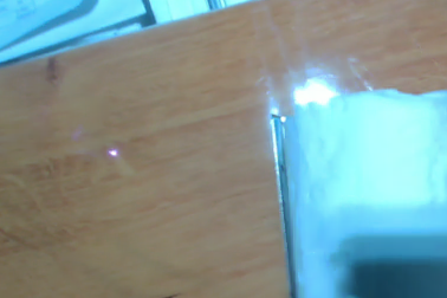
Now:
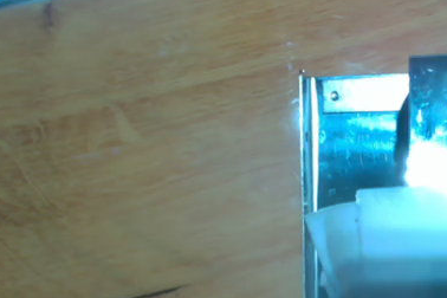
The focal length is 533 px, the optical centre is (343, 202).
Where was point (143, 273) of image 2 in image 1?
[142, 285]
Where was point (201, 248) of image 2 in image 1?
[190, 263]
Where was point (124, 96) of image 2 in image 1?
[120, 136]
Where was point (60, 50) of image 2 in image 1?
[64, 98]
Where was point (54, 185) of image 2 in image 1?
[64, 213]
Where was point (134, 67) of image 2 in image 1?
[127, 112]
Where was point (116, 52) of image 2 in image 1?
[112, 99]
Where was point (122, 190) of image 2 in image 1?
[122, 216]
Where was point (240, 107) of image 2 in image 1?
[219, 142]
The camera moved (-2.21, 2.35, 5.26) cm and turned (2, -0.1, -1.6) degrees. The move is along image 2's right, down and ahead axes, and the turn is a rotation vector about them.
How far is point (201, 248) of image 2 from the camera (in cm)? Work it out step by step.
Same point in image 1: (190, 263)
Lens distortion: small
Without the rotation = (190, 263) rotated by (-2, 0.1, 1.6) degrees = (188, 278)
Shift in y = 278 - 248 = 30 px
Pixels from centre = 278 - 202 = 76 px
Depth = (focal length * move down - pixels from centre * move ahead) / shift = (533 * 2.35 - 76 * 5.26) / 30 = (1252.55 - 399.76) / 30 = 852.79 / 30 = 28.4 cm
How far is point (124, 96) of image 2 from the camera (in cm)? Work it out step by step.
Same point in image 1: (120, 136)
Lens distortion: small
Without the rotation = (120, 136) rotated by (-2, 0.1, 1.6) degrees = (124, 149)
Shift in y = 149 - 96 = 53 px
Pixels from centre = 149 - 202 = -53 px
Depth = (focal length * move down - pixels from centre * move ahead) / shift = (533 * 2.35 - (-53) * 5.26) / 53 = (1252.55 - (-278.78)) / 53 = 1531.33 / 53 = 28.9 cm
